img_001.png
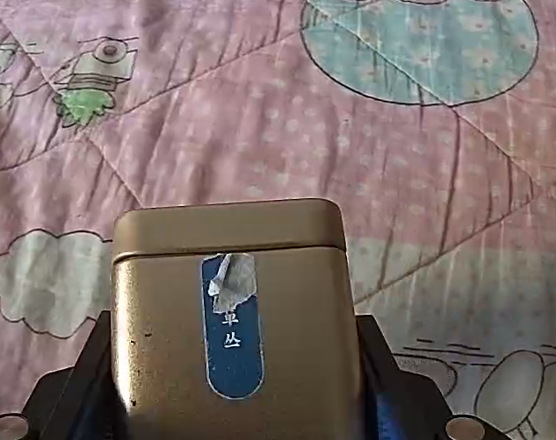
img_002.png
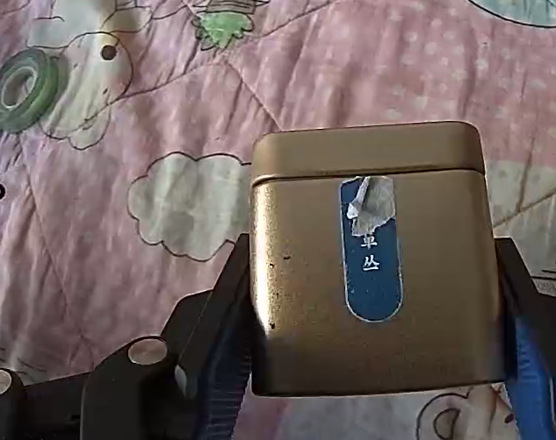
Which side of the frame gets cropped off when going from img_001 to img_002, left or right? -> right
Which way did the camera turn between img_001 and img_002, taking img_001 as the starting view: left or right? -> left
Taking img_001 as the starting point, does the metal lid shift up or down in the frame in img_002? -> up
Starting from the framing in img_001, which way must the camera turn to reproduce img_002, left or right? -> left
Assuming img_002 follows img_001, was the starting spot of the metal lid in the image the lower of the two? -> yes
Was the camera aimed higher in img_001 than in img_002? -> yes
